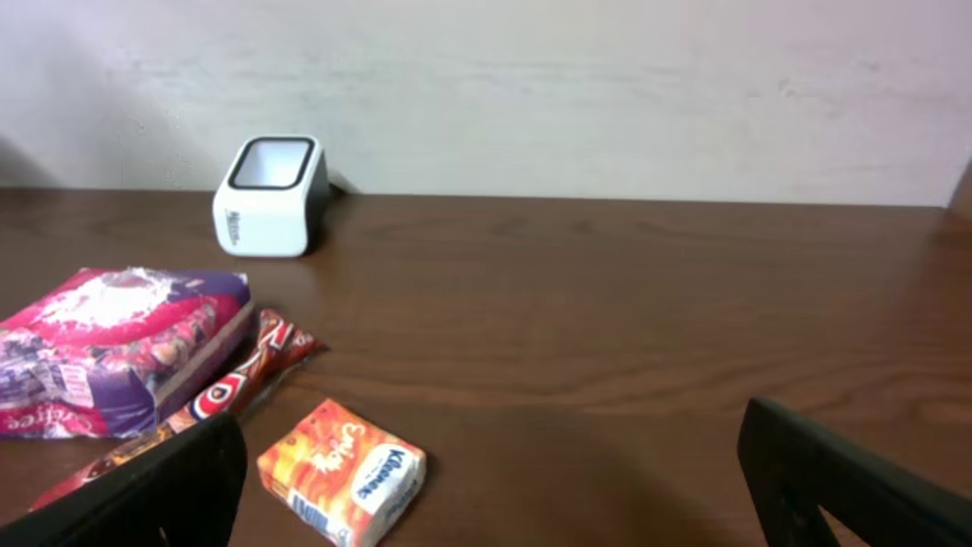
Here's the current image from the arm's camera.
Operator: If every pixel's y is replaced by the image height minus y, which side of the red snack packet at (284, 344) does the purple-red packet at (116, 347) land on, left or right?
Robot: Left
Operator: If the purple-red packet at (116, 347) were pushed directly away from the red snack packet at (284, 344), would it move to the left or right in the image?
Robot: Left
